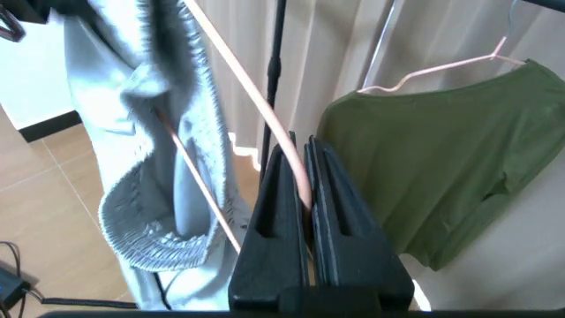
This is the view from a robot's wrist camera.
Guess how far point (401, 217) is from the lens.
Approx. 24.4 in.
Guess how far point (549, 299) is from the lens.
Approx. 31.4 in.
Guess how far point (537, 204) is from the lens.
Approx. 26.6 in.
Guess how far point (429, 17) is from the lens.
Approx. 23.1 in.
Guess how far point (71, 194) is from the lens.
Approx. 53.8 in.
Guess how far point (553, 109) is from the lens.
Approx. 15.4 in.
